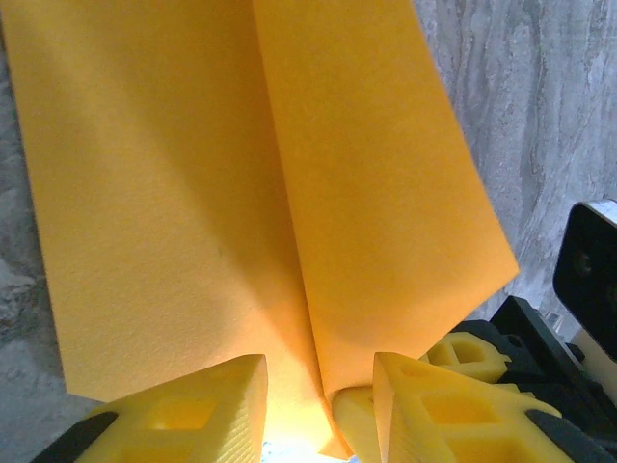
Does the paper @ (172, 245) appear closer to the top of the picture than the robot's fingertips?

Yes.

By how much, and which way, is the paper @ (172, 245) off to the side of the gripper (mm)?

Left by 32 millimetres.

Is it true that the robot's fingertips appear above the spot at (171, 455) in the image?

Yes.

